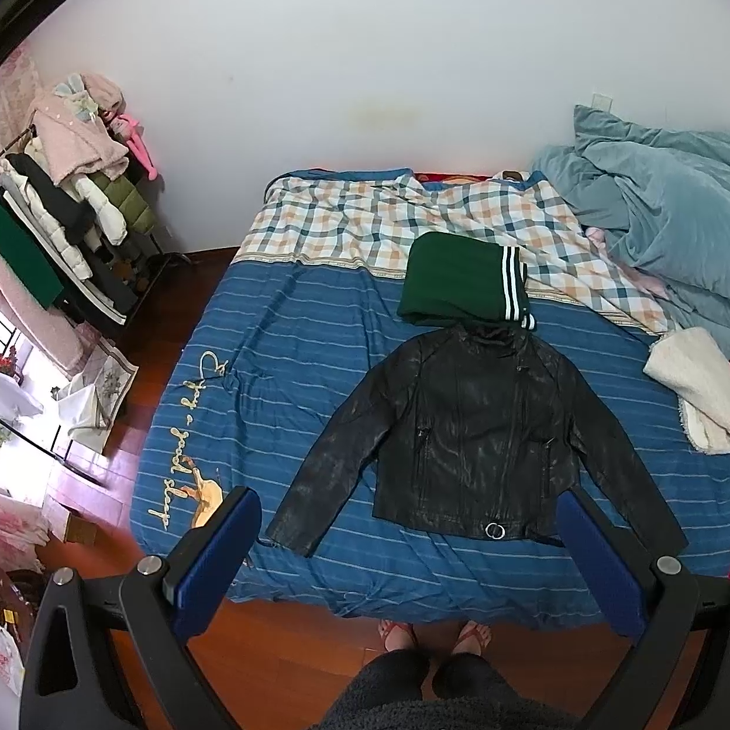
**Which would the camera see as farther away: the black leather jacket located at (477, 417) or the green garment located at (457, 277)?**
Checking the black leather jacket located at (477, 417) against the green garment located at (457, 277), the farther from the camera turns out to be the green garment.

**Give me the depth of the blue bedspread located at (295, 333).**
The z-distance from the camera to the blue bedspread located at (295, 333) is 87.3 cm.

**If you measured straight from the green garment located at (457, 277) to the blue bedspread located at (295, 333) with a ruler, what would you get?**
Taking depth into account, the green garment located at (457, 277) and the blue bedspread located at (295, 333) are 42.9 cm apart.

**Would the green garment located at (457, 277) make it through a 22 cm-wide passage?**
no

